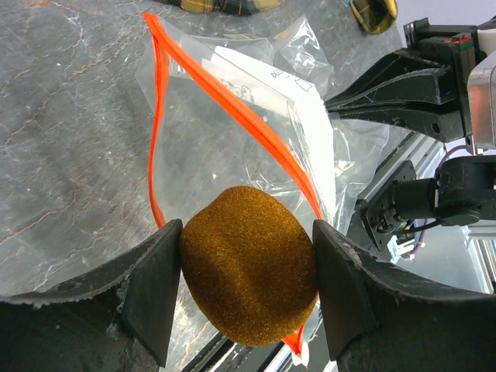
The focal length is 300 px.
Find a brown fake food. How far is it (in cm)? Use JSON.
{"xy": [249, 263], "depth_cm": 11.9}
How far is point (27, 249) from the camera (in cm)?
19.2
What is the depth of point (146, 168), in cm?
24.8
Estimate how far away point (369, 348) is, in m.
0.078
